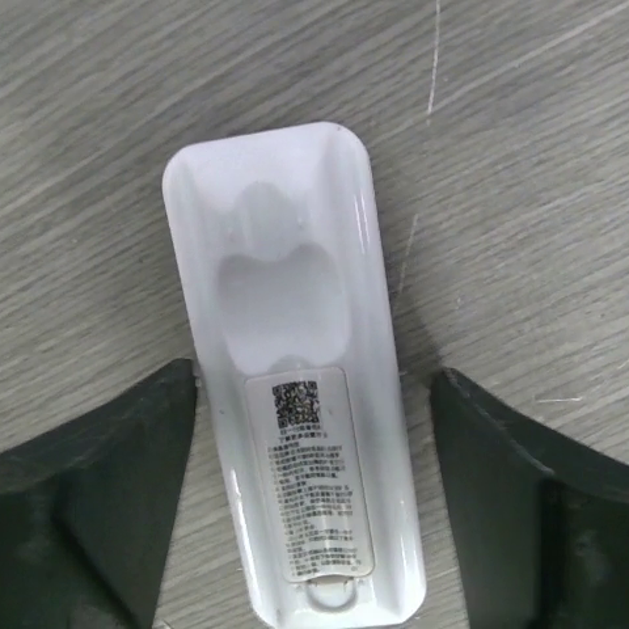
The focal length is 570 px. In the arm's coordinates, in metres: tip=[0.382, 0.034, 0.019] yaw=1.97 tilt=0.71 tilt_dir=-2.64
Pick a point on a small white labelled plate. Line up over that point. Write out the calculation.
Small white labelled plate: pixel (269, 193)
Where the gripper would land: (312, 380)
Gap right in the image: about -0.008 m
Gap up in the image: about 0.048 m
Image right, in the arm's axes = (cos(yaw), sin(yaw)) = (cos(1.97), sin(1.97)) = (-0.389, 0.921)
Image up, in the arm's axes = (-sin(yaw), cos(yaw)) = (-0.921, -0.389)
Move = gap right * image right + gap up * image up = -0.008 * (-0.389, 0.921) + 0.048 * (-0.921, -0.389) = (-0.041, -0.026) m
Target = tip + move = (0.382, 0.034) + (-0.041, -0.026) = (0.341, 0.008) m
Distance to move = sqrt((-0.041)^2 + (-0.026)^2) = 0.049 m
Lined up before the move (within 0.02 m)? 0.049 >= 0.02, so no
